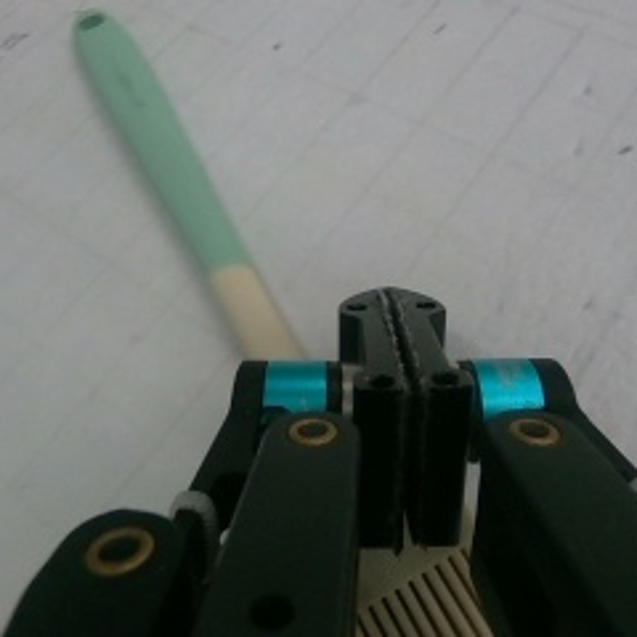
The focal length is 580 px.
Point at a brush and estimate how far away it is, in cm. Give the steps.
Location: (168, 160)
Edges: (162, 203), (208, 176)
Size in pixels = √((208 − 162)² + (203 − 176)²) = 53 px
Physical size ≈ 1.3 cm
Distance from the camera = focal length × physical size / size in pixels = 580 × 1.3 / 53 = 14.2 cm
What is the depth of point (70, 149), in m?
0.152
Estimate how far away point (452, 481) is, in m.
0.076
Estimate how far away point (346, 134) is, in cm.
14.2
